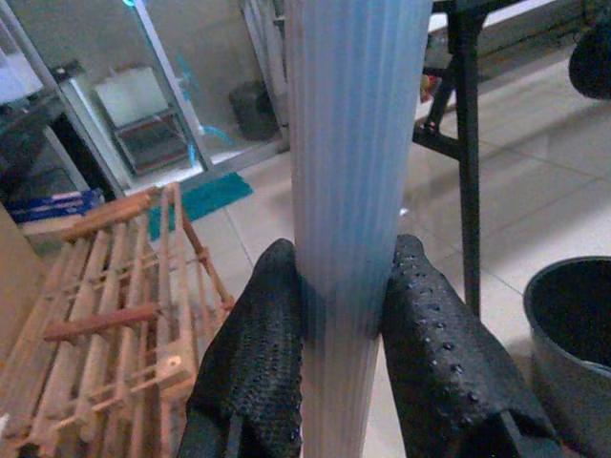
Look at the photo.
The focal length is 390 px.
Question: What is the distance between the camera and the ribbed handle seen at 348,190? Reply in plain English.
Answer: The ribbed handle seen at 348,190 has a depth from the camera of 0.067 m.

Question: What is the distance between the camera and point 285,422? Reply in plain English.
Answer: Point 285,422 has a depth from the camera of 0.057 m.

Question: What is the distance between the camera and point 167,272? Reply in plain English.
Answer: Point 167,272 has a depth from the camera of 0.624 m.

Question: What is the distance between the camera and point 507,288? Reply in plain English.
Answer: Point 507,288 has a depth from the camera of 0.982 m.

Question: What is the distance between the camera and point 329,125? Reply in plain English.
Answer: Point 329,125 has a depth from the camera of 0.063 m.

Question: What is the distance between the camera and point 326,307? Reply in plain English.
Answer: Point 326,307 has a depth from the camera of 0.082 m.

